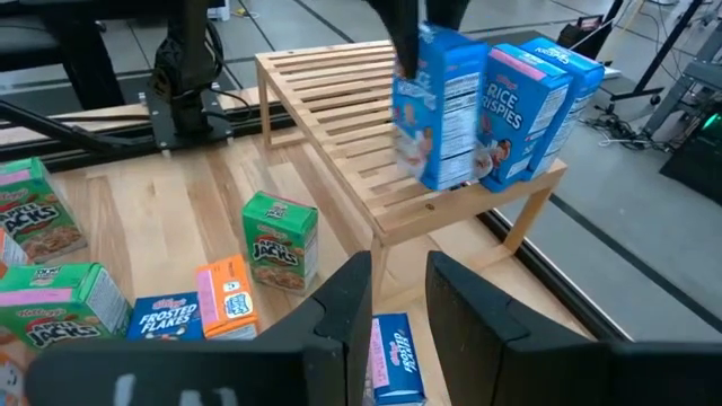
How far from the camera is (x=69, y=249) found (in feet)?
1.520

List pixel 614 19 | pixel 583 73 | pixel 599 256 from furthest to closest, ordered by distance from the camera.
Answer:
pixel 614 19, pixel 599 256, pixel 583 73

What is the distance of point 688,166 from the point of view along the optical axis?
86.75 inches

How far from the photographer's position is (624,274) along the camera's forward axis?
1.670 m

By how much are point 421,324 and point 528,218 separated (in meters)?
0.204

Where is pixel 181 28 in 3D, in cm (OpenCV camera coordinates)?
(-26.9, -25.8, 52.5)

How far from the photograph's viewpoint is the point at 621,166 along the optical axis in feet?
7.639

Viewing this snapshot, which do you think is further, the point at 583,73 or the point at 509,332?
the point at 583,73

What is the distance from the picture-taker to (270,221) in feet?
1.248

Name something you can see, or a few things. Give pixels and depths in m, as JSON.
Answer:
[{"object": "shelf", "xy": [337, 102], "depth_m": 0.480}, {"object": "held box", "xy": [439, 107], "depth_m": 0.292}, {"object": "blue box", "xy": [394, 361], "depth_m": 0.280}]

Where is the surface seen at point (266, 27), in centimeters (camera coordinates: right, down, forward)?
(-95.6, -172.4, 350.0)

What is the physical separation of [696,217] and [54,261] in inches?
108.62

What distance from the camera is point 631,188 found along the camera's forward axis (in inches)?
85.31

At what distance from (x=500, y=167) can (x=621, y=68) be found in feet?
12.470

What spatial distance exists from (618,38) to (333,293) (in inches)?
180.87

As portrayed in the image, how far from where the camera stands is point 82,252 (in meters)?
0.468

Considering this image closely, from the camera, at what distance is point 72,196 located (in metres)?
0.535

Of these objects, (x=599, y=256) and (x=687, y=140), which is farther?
(x=687, y=140)
